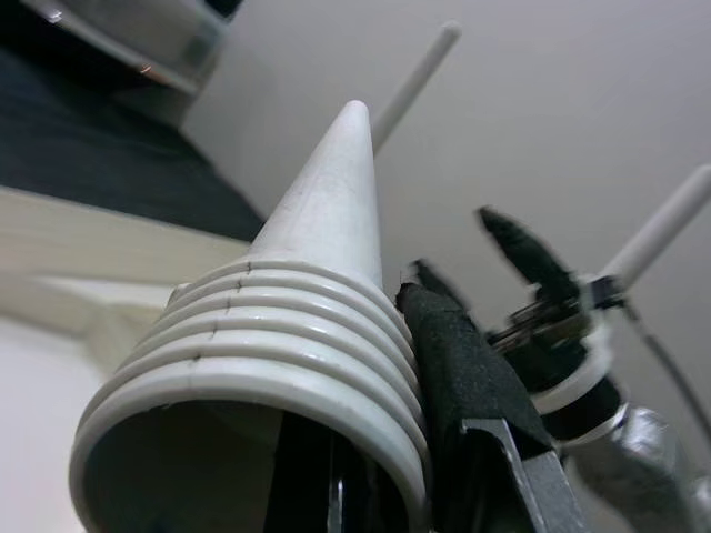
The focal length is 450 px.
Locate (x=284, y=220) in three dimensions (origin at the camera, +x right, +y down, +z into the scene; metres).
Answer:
(-0.016, -0.009, 0.097)

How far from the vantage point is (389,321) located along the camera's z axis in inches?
2.66

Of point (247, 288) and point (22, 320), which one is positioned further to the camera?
point (22, 320)

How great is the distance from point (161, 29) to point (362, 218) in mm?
922

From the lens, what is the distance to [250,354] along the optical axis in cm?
5.4

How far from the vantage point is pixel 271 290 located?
62 mm

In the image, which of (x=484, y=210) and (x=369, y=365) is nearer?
(x=369, y=365)

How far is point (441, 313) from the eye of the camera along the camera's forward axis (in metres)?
0.08

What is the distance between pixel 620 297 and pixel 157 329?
0.912 ft

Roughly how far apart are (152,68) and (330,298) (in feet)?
3.14

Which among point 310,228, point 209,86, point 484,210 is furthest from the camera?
point 209,86

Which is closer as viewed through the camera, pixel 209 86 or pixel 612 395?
pixel 612 395

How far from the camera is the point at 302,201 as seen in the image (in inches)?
4.15

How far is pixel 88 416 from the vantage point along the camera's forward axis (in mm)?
58

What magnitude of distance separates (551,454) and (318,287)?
0.04 metres

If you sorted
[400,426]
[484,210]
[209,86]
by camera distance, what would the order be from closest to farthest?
[400,426] → [484,210] → [209,86]

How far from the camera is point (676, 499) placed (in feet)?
0.90

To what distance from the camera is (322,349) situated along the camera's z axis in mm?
57

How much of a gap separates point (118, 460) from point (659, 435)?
1.032 feet

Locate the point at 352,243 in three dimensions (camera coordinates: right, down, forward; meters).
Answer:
(-0.001, -0.004, 0.090)

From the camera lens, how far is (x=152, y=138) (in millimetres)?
857

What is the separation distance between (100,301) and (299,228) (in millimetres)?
315

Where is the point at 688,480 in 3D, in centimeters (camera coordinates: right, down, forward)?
(20.3, 13.5, 27.8)
